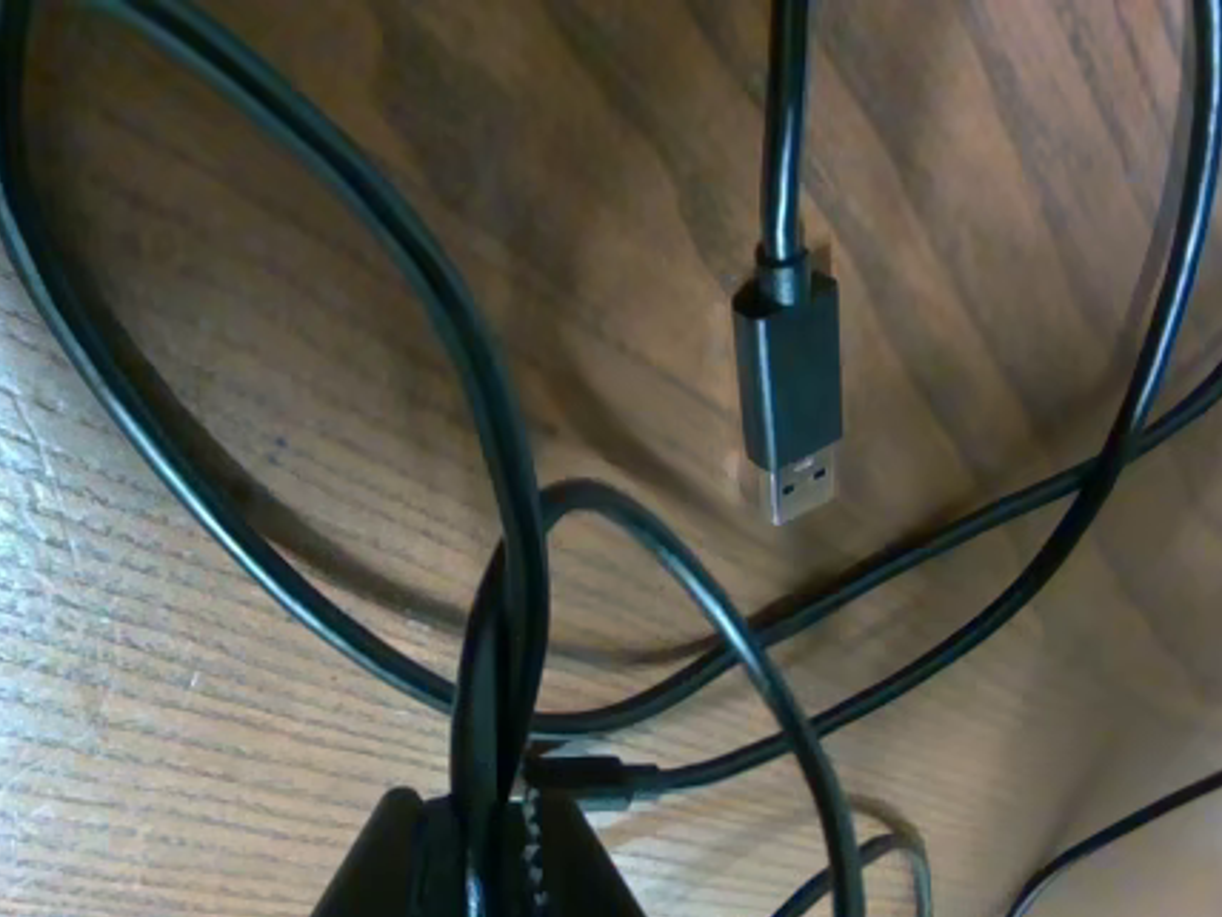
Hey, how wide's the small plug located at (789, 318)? 1.5 cm
